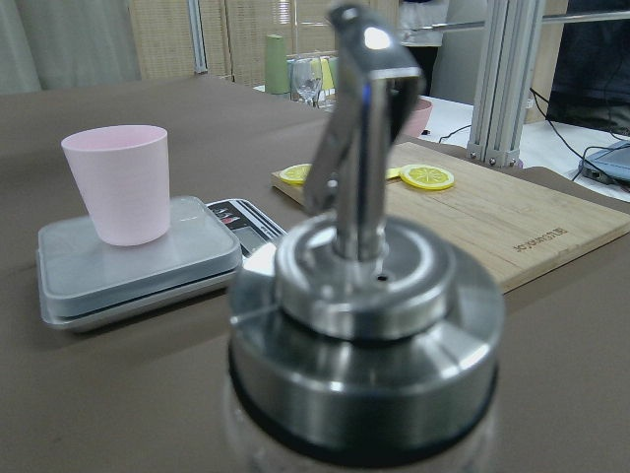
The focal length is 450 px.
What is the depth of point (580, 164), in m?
0.879
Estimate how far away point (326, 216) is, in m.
0.106
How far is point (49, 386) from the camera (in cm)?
28.8
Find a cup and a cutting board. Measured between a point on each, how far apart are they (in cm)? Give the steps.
Cup: pixel (119, 163), depth ~ 32.4 cm
Cutting board: pixel (524, 229), depth ~ 43.0 cm
Gap across the image ~ 34.0 cm
Depth gap = 43.0 - 32.4 = 10.6 cm
Total distance = sqrt(gap across the image**2 + depth gap**2) = sqrt(34.0**2 + 10.6**2) = 35.6 cm
